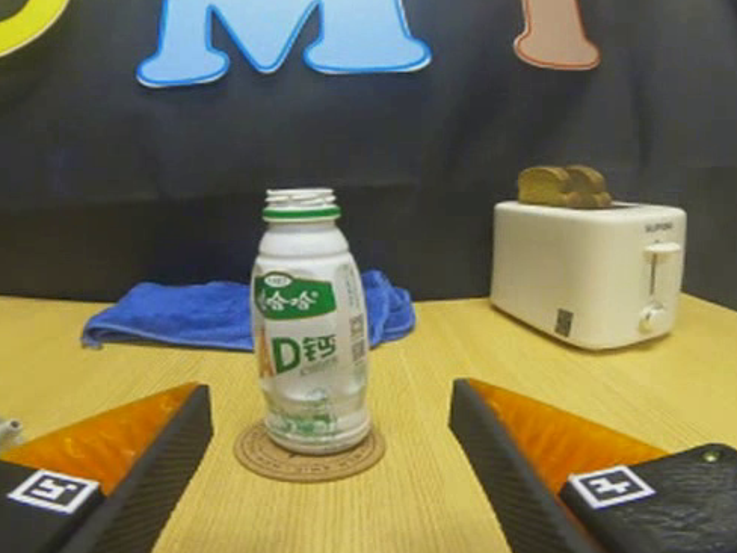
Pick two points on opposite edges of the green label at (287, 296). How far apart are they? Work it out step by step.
Real size: about 4.3 cm
Opposite edges: (254, 296), (333, 296)
Size in pixels = 333 - 254 = 79 px
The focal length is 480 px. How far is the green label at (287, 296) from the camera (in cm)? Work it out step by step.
Distance = focal length * real size / size in pixels = 480 * 4.3 / 79 = 26.1 cm
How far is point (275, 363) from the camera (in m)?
0.26
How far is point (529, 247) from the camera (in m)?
0.52
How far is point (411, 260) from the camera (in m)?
0.66
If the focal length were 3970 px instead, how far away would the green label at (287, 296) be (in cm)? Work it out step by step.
Distance = focal length * real size / size in pixels = 3970 * 4.3 / 79 = 216.1 cm
